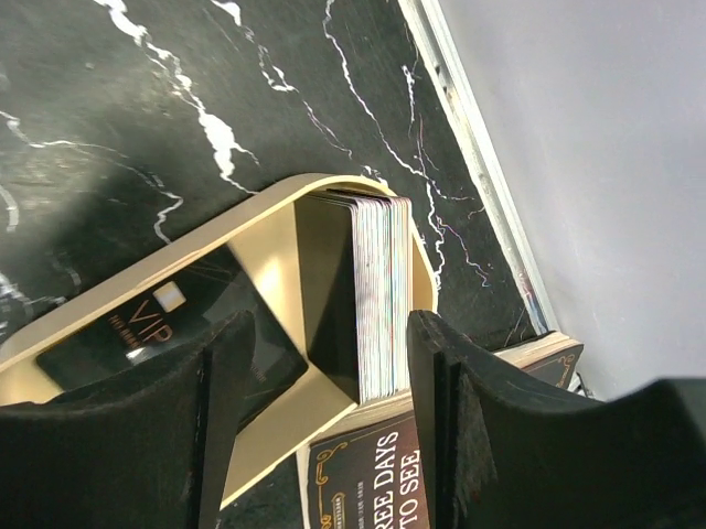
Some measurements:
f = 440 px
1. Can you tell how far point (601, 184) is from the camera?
0.245 metres
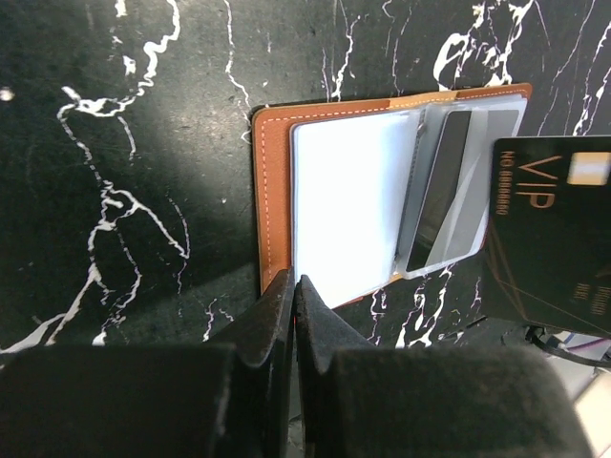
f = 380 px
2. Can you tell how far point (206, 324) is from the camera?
0.165 metres
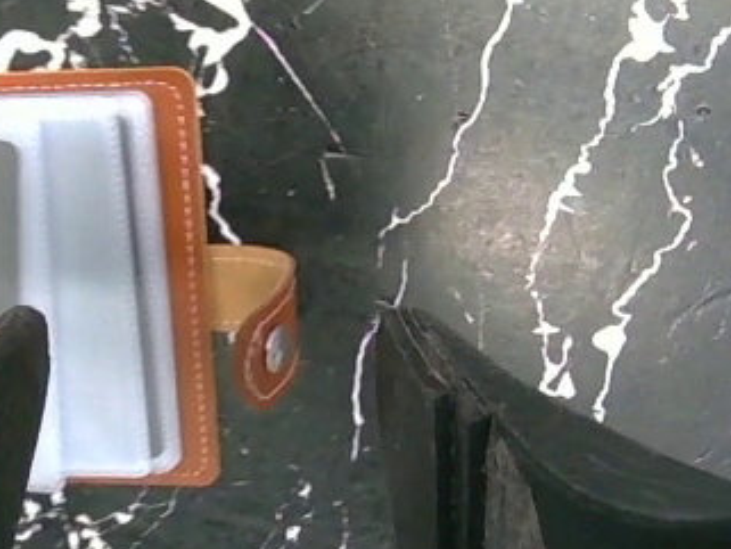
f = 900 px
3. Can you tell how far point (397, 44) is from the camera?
0.189 metres
